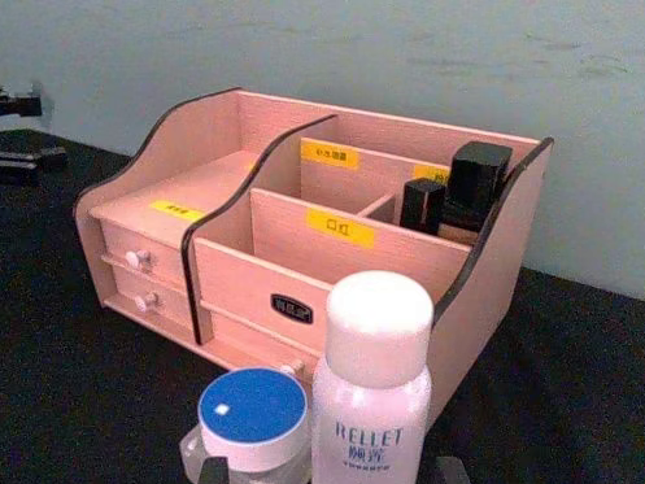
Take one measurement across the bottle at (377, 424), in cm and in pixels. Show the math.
Physical size ≈ 4.1 cm
Edge pixels: (312, 422), (426, 426)
Size in the image = √((426 − 312)² + (426 − 422)²) = 114 px
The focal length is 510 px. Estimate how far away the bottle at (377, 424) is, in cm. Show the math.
Depth = focal length × physical size ÷ size in the image = 510 × 4.1 ÷ 114 = 18.3 cm
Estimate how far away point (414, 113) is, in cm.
47.3
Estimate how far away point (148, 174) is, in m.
0.410
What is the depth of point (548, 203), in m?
0.444
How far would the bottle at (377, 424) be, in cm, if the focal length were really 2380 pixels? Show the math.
Depth = focal length × physical size ÷ size in the image = 2380 × 4.1 ÷ 114 = 85.6 cm
